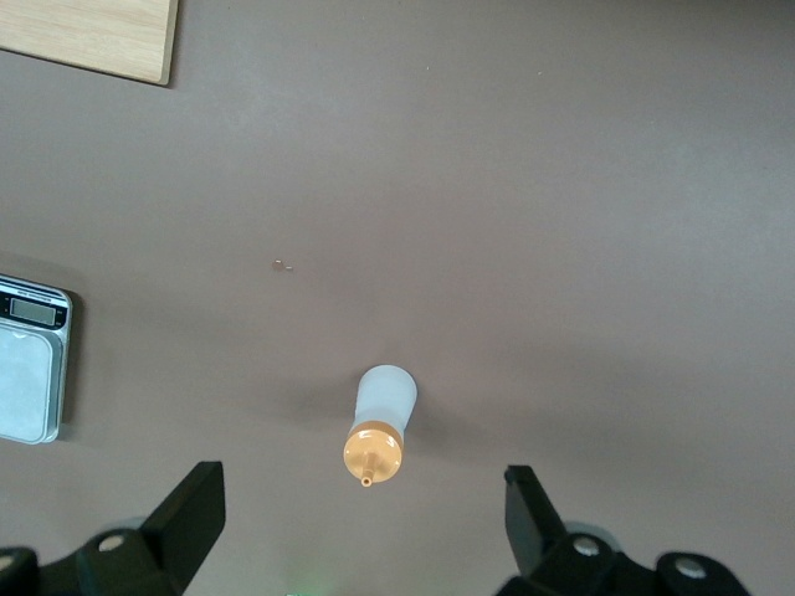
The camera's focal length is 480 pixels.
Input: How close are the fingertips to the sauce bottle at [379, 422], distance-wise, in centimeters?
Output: 28.9 cm
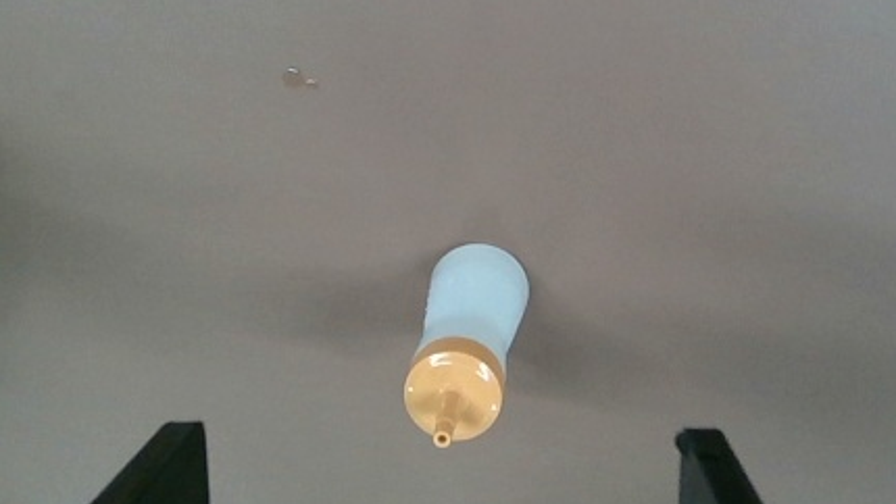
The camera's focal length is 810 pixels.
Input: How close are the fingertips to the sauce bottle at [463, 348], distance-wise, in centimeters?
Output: 27.6 cm
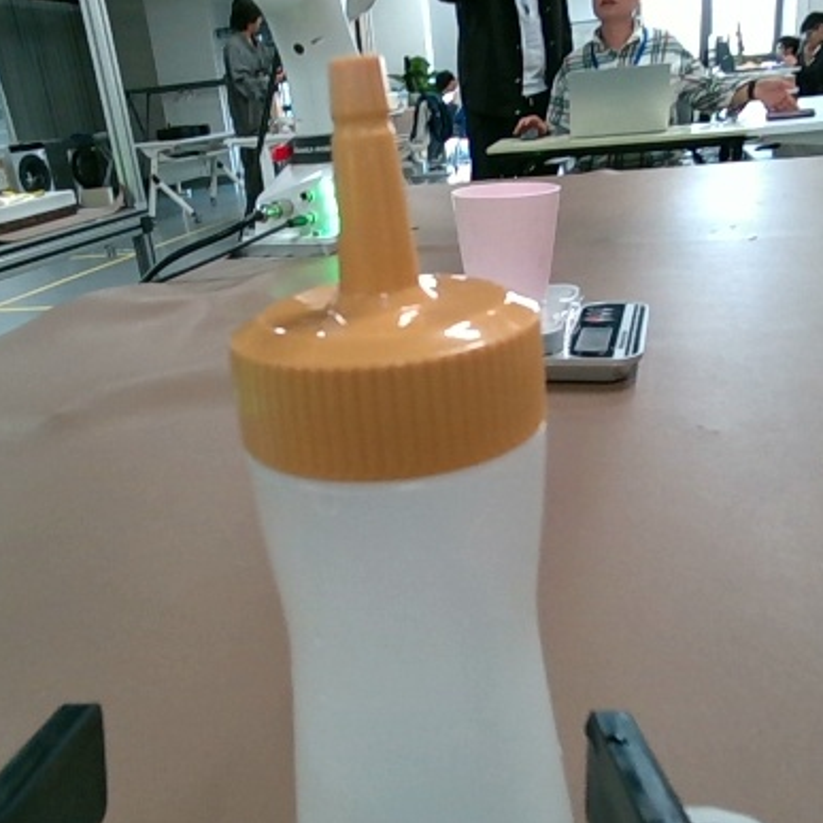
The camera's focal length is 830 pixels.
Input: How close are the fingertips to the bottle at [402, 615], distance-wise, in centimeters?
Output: 4.5 cm
